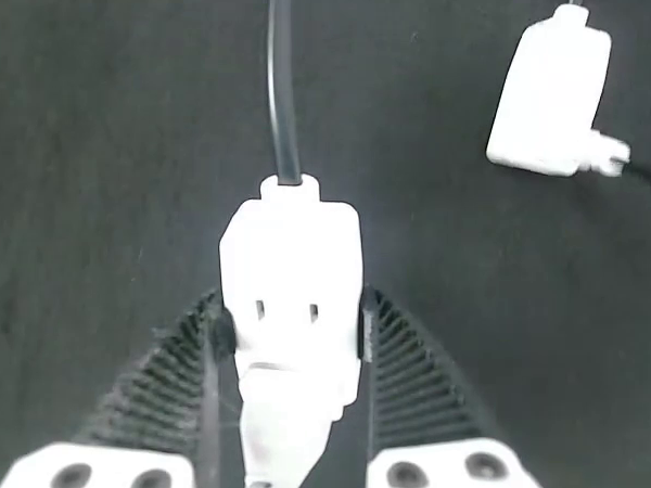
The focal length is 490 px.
* **the socket located at [290, 252] / the surface at [409, 308] distance:** 0.101 m
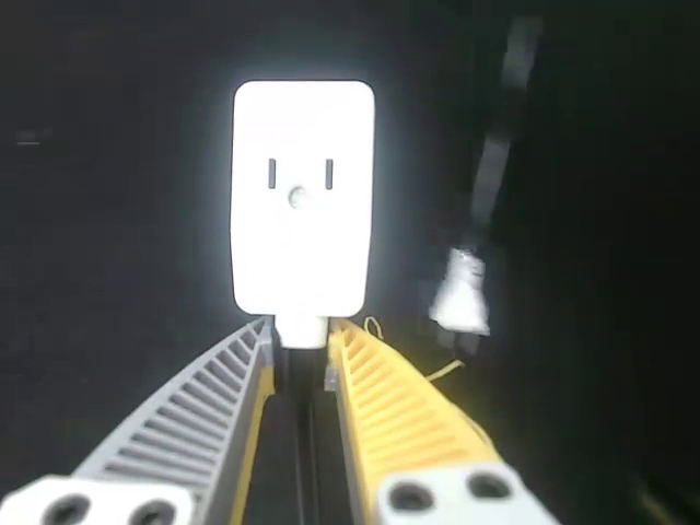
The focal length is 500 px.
* **the surface at [336, 77] / the white plastic outlet socket block located at [303, 197] distance:** 0.154 m
